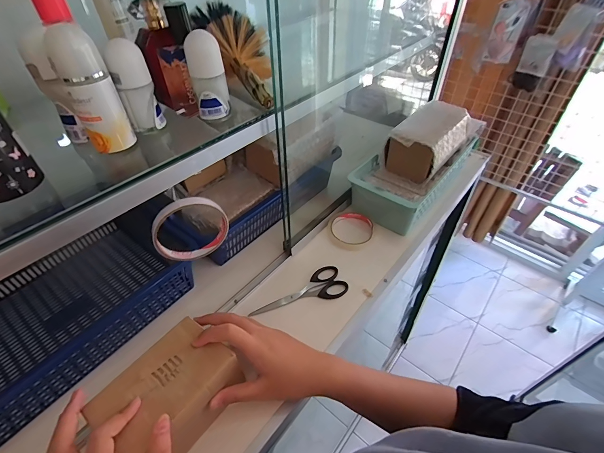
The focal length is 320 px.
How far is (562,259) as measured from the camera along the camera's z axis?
2010mm

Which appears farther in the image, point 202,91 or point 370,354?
point 370,354

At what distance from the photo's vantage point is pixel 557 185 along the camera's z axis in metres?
1.540

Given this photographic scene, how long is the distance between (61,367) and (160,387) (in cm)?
19.2

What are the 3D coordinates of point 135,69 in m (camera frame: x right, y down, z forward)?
(-0.162, -0.153, 0.308)

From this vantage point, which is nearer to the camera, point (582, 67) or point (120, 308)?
point (120, 308)

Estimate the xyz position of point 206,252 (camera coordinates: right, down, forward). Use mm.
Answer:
(-116, 32, 383)

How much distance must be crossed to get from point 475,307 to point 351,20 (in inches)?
62.29

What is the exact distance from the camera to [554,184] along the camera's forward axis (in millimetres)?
1523

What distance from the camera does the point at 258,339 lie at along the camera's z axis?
36.1 cm

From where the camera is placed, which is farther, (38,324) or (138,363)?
(38,324)

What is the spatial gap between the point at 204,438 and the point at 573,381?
3.972ft

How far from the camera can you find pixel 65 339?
44.5 cm

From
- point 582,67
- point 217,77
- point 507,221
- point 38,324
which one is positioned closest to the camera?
point 217,77

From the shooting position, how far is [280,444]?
1187mm

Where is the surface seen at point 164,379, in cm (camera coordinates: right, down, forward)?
(-14.3, 16.0, 32.9)

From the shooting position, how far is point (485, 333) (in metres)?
1.594

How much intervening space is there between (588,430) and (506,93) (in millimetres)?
1526

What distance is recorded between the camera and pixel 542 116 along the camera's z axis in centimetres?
140.4

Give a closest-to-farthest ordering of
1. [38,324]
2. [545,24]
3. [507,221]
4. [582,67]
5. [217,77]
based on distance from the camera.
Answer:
[217,77] < [38,324] < [545,24] < [582,67] < [507,221]

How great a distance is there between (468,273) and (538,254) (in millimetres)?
597

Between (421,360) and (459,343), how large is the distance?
9.54 inches

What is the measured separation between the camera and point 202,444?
331 mm
